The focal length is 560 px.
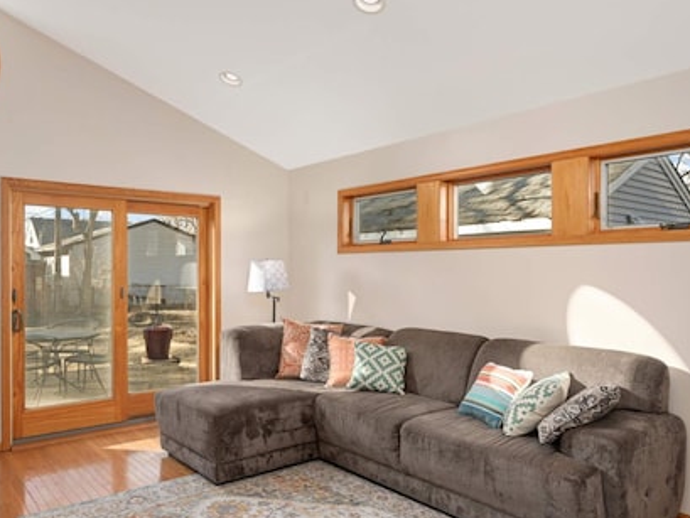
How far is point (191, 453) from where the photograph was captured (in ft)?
11.5

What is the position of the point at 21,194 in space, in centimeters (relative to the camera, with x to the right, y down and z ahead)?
(-246, -49, 400)

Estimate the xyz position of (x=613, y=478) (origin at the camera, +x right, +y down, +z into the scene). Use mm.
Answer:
(1150, 954, 2561)

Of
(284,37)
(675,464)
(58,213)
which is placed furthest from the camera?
(58,213)

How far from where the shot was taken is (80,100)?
14.0 feet

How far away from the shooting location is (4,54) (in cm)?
389

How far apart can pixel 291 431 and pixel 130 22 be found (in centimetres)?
296

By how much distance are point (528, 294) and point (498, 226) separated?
57 cm

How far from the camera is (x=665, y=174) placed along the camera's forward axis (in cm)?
335

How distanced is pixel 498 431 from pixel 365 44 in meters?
2.38

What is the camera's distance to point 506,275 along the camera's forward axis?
12.8ft

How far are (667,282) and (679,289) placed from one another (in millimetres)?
65

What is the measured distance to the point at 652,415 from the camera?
2.98 meters

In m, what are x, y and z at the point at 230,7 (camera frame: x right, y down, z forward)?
(-0.71, -1.53, 3.36)

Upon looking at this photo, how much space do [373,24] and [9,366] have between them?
346 cm

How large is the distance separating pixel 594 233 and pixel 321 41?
2028mm

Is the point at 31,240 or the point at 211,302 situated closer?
the point at 31,240

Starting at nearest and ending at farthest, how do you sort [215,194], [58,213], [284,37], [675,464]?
[675,464] < [284,37] < [58,213] < [215,194]

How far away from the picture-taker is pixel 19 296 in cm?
397

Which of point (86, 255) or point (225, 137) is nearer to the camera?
point (86, 255)

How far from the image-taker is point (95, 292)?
4.42 metres

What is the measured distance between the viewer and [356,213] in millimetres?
5151

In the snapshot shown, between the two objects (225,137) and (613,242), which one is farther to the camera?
(225,137)
